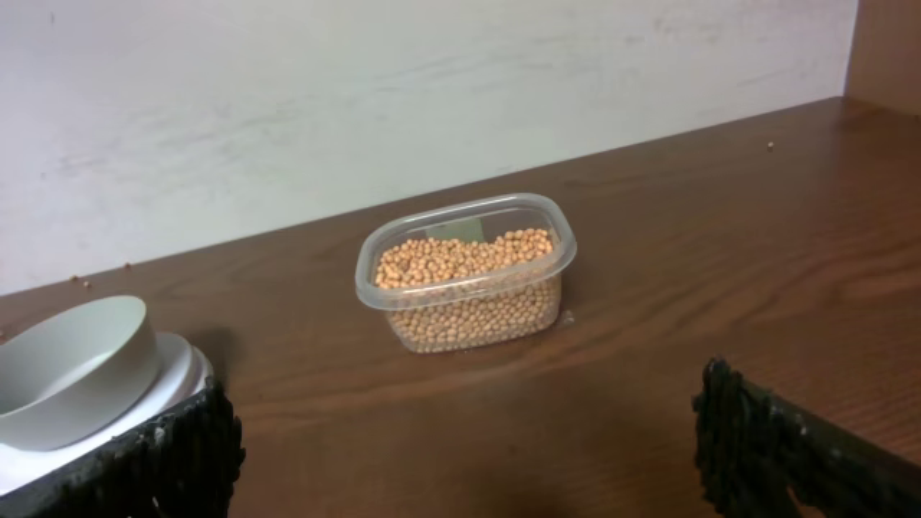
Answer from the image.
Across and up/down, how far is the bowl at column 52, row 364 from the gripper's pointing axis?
Left by 308 millimetres, down by 149 millimetres.
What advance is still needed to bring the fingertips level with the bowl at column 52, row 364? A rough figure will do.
211 millimetres.
